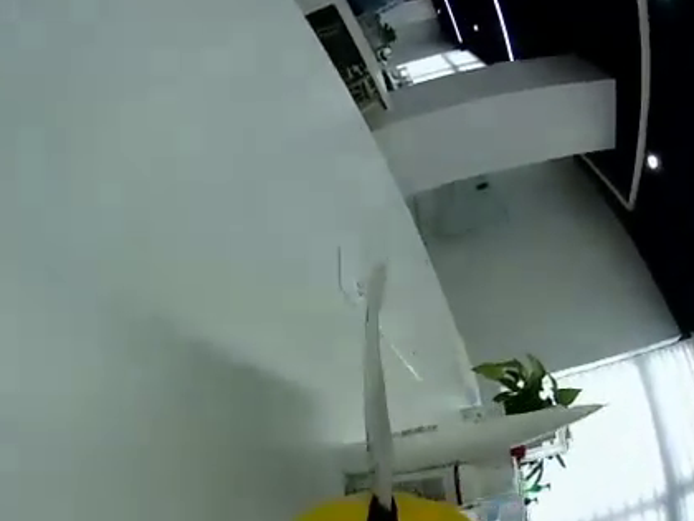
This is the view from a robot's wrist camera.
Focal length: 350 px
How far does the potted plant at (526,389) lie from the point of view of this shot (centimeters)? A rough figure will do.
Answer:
90 cm
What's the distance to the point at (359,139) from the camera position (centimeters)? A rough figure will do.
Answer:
66 cm
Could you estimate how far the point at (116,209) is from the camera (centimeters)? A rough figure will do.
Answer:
12 cm
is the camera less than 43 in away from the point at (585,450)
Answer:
No
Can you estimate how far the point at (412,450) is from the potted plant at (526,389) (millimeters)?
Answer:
911 mm
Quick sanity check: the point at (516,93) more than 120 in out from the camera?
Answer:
No
